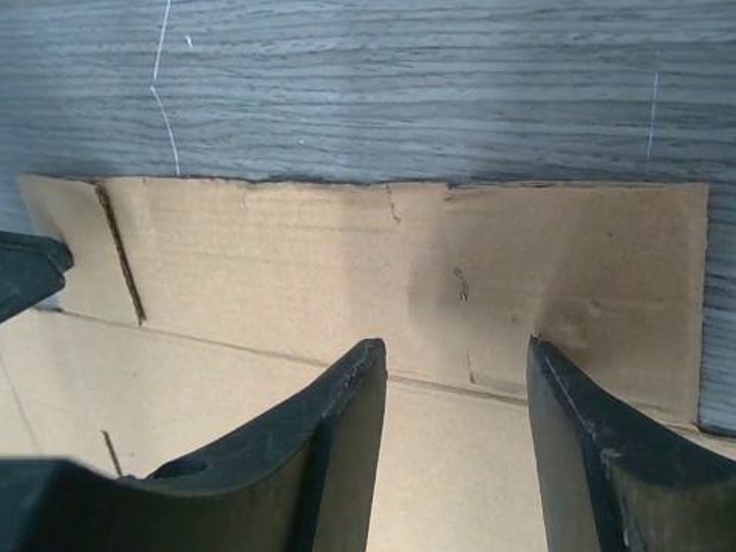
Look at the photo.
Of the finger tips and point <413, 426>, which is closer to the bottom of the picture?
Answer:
Point <413, 426> is closer to the bottom edge than the finger tips.
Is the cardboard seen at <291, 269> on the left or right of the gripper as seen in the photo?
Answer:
Left, as far as I can tell.
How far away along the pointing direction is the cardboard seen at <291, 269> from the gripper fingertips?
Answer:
3.7 centimetres.
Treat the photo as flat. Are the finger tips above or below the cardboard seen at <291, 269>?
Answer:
In the photo, the finger tips are below the cardboard seen at <291, 269>.
